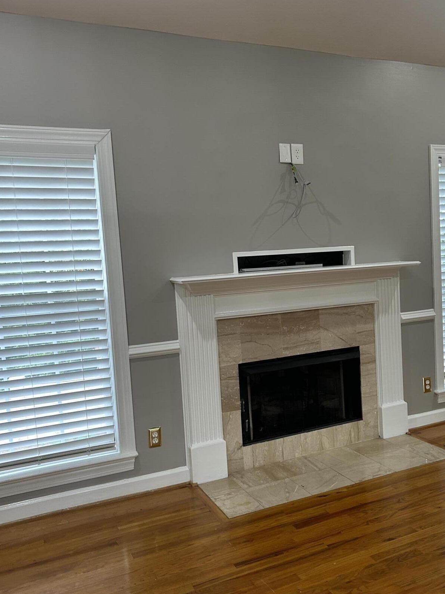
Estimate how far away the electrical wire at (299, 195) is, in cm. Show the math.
Opposite edges: (295, 165), (296, 220)
Real span ≈ 36.5 cm
Apparent span = sqrt((296 - 295)^2 + (220 - 165)^2) = 55 px
Focal length ≈ 560 px
Depth = focal length * real span / apparent span = 560 * 36.5 / 55 = 371.6 cm
